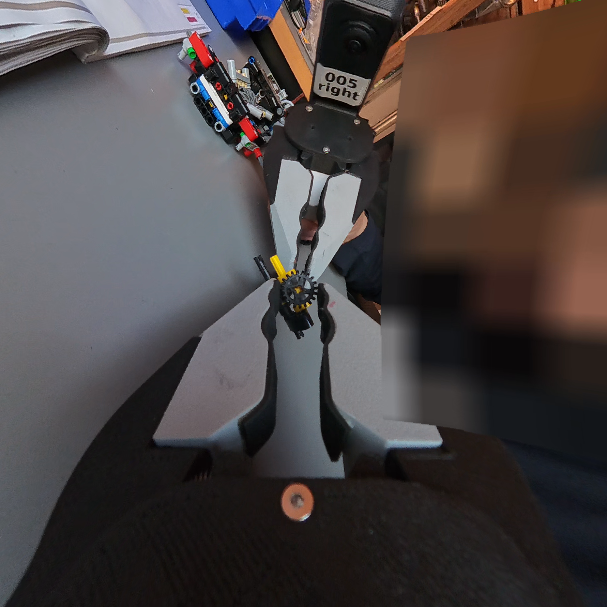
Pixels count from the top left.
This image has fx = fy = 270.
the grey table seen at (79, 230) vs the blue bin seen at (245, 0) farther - the blue bin
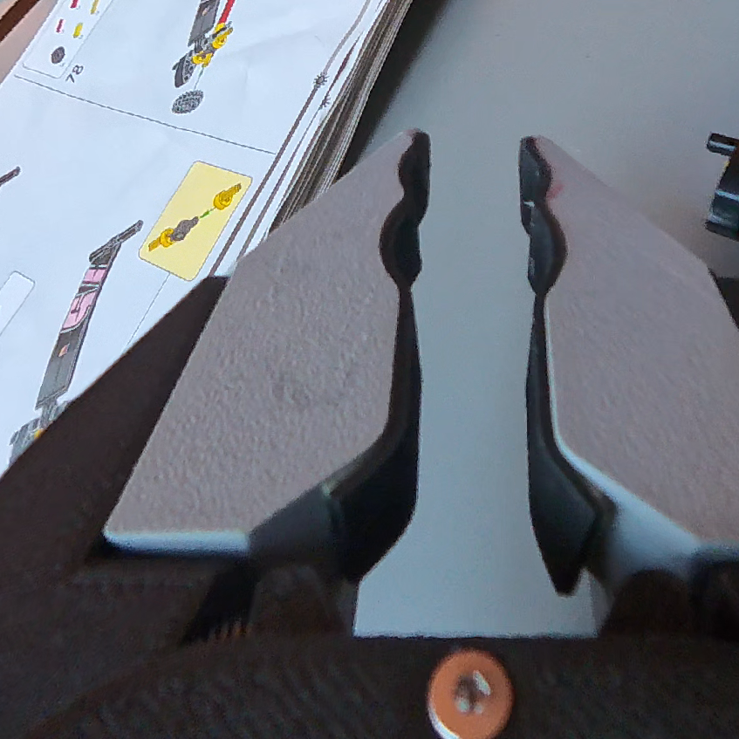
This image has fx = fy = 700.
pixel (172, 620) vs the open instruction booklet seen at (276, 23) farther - the open instruction booklet seen at (276, 23)
